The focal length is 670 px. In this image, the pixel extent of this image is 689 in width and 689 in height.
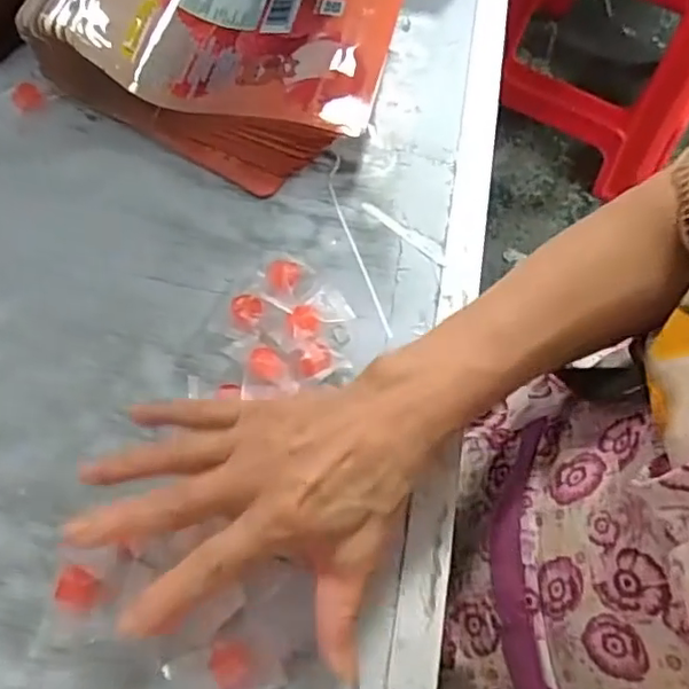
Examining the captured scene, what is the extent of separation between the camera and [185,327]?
43.1cm

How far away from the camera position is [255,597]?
363mm

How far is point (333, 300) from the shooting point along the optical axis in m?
0.428

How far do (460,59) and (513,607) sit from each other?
395mm

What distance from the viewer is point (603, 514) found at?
0.349m

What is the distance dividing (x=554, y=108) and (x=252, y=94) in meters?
0.835

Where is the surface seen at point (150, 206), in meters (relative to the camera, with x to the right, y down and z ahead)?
(-0.139, -0.099, 0.458)

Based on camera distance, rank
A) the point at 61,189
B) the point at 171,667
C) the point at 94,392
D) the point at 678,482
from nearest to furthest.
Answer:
the point at 678,482
the point at 171,667
the point at 94,392
the point at 61,189

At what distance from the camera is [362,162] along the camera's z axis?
0.479m

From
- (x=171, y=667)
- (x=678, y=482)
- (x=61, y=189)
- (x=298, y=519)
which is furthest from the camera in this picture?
(x=61, y=189)

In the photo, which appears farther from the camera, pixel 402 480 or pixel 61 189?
pixel 61 189

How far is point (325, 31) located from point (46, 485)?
14.22 inches

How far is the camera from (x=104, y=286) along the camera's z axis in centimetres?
43.5

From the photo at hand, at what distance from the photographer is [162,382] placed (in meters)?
0.415

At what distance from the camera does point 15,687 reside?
1.149 ft

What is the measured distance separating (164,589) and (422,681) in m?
0.144

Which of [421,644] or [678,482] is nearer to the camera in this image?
[678,482]

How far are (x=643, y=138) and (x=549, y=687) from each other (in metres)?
0.966

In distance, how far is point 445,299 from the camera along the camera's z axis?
444 mm

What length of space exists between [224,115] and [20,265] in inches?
6.92

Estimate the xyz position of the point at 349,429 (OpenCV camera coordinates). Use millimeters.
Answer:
(1, 41, 337)

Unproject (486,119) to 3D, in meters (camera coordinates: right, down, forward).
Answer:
(0.108, -0.173, 0.508)

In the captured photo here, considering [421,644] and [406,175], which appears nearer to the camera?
[421,644]
